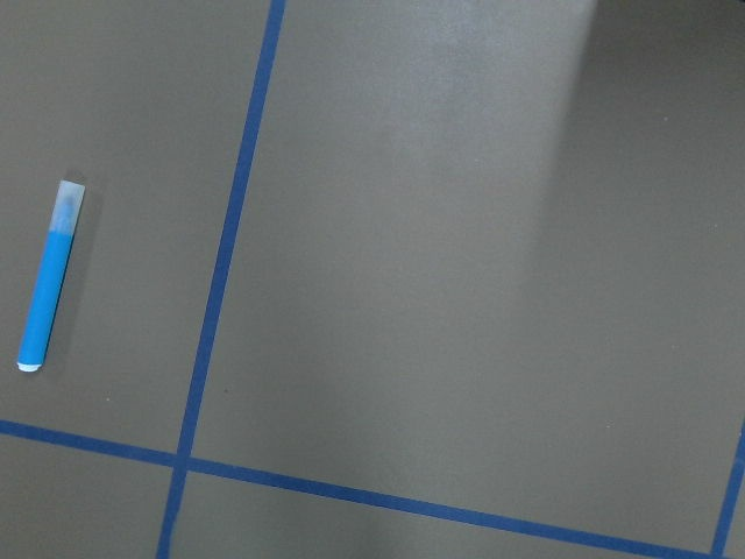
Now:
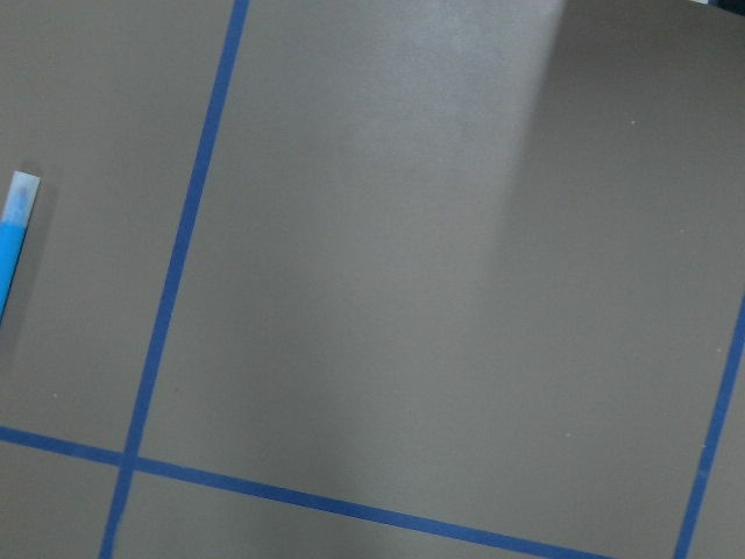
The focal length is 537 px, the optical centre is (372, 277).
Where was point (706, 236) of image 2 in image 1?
[737, 228]
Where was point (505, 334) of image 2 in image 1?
[544, 329]
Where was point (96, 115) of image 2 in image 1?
[138, 124]
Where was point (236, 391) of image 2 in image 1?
[283, 391]
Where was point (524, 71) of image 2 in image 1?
[557, 70]
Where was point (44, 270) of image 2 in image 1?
[93, 278]
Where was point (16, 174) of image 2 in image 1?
[63, 183]
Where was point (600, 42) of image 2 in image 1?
[631, 39]
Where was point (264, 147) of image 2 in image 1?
[305, 151]
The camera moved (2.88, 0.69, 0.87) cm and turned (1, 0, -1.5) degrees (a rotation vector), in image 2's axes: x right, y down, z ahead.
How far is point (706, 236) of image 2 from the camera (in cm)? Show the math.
In image 1: (737, 228)
Lens distortion: small
Without the rotation = (737, 228) rotated by (-1, 0, 1.5) degrees = (738, 247)
Disparity in x = 738 - 706 = 32 px
Pixels from centre = 738 - 372 = 366 px
Depth = (focal length * move right - pixels from centre * move ahead) / disparity = (537 * 2.88 - 366 * 0.87) / 32 = (1546.56 - 318.42) / 32 = 1228.14 / 32 = 38.4 cm
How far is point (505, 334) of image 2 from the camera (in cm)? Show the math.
In image 1: (544, 329)
Lens distortion: small
Without the rotation = (544, 329) rotated by (-1, 0, 1.5) degrees = (543, 343)
Disparity in x = 543 - 505 = 38 px
Pixels from centre = 543 - 372 = 171 px
Depth = (focal length * move right - pixels from centre * move ahead) / disparity = (537 * 2.88 - 171 * 0.87) / 38 = (1546.56 - 148.77) / 38 = 1397.79 / 38 = 36.8 cm
